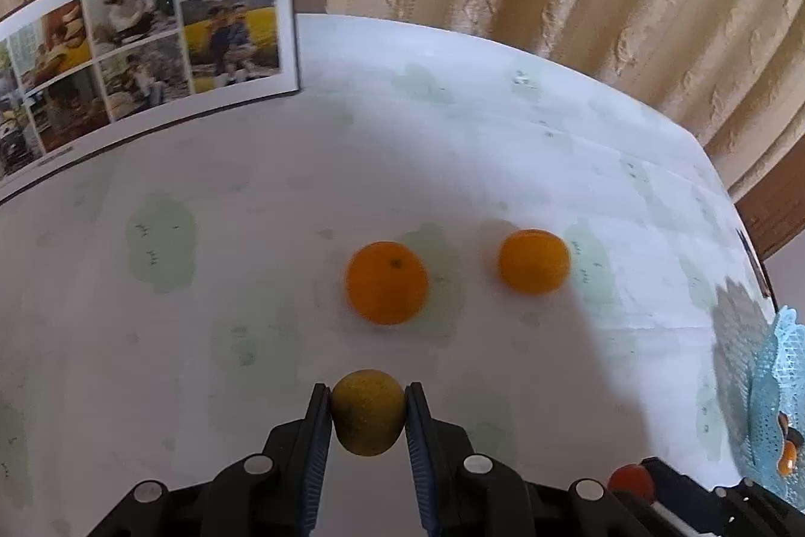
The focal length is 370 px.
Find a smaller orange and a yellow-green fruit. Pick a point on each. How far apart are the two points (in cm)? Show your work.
Smaller orange: pixel (386, 281), depth ~ 16.4 cm
Yellow-green fruit: pixel (366, 398), depth ~ 11.0 cm
Gap in the image plane ~ 3.9 cm
Depth gap = 16.4 - 11.0 = 5.4 cm
Distance = sqrt(gap in the image plane**2 + depth gap**2) = sqrt(3.9**2 + 5.4**2) = 6.7 cm
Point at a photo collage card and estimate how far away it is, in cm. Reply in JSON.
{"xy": [176, 32], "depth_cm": 17.7}
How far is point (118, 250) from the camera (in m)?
0.182
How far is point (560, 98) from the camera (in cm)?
30.6
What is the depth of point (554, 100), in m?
0.301
